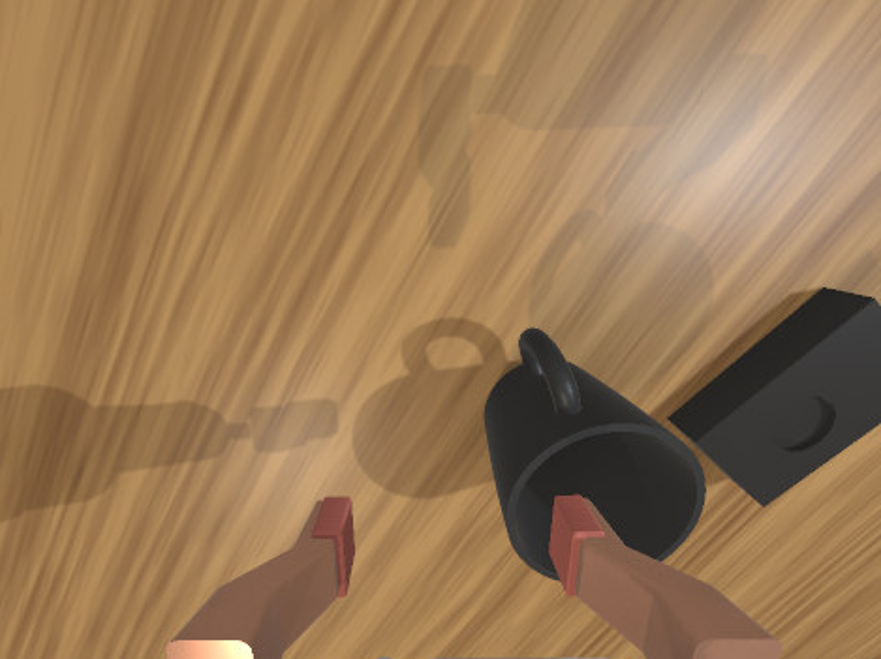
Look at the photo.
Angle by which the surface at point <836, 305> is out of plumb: 0°
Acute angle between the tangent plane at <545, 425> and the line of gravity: 3°
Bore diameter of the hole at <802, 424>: 33 millimetres
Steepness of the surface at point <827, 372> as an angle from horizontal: 0°
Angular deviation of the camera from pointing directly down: 17°
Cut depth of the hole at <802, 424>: 5 millimetres
